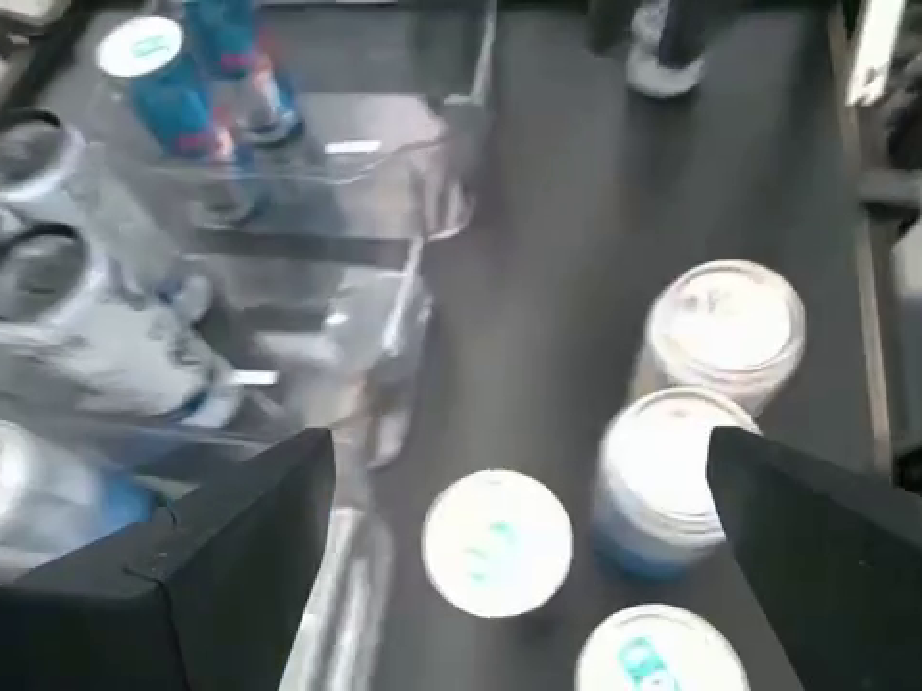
I need to move sideways to line up with the blue-tabbed can at [252, 64], and the move is 167 mm left.
From the end effector fingertips to the silver-topped soda can at [95, 327] it is 238 mm.
